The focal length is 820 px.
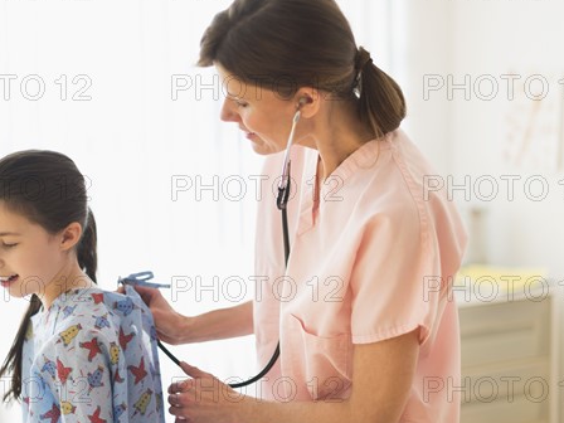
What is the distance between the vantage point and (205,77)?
2696mm

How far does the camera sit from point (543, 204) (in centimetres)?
278

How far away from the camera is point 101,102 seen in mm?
2527

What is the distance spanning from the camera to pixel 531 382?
267 cm

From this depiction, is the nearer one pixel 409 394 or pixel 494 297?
pixel 409 394

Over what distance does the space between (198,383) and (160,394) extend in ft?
0.35

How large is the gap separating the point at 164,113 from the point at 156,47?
0.68ft

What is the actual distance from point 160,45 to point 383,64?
849 mm

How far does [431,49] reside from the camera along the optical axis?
312 centimetres

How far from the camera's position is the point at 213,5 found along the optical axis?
2661 millimetres

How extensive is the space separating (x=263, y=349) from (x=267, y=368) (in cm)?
7

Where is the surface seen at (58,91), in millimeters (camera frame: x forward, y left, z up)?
(2461, 664, 357)

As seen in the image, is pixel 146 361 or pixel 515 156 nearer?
pixel 146 361

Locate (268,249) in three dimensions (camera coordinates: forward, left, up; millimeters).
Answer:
(1475, 24, -69)

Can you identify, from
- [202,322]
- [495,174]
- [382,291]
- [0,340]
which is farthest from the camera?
[495,174]

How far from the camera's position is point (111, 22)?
253 cm

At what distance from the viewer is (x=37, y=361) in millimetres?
1219

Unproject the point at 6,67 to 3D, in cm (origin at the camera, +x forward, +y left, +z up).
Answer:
(239, 79, 41)

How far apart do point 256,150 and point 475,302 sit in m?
1.40

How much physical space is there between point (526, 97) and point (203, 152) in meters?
1.11

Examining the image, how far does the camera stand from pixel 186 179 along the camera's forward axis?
2669 mm

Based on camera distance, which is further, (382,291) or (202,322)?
(202,322)

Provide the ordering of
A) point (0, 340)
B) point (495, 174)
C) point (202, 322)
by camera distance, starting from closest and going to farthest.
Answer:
point (202, 322) < point (0, 340) < point (495, 174)
